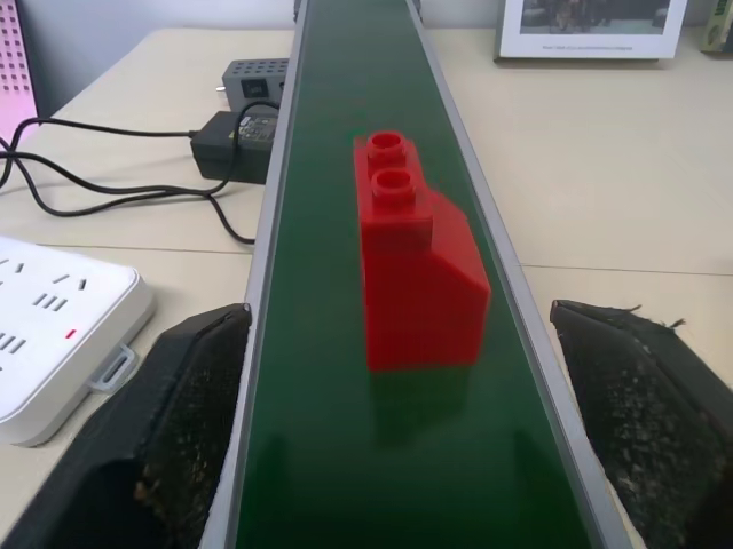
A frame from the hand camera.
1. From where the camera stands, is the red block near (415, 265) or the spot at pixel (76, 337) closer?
The red block near (415, 265).
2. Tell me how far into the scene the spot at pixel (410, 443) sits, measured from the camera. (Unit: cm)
About 11.6 centimeters.
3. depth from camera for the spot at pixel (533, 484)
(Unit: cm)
About 10.8 centimeters.
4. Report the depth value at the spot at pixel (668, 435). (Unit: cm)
About 6.4 centimeters.
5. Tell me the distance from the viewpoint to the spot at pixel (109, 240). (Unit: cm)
About 28.6 centimeters.
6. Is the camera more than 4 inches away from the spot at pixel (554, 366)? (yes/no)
Yes.
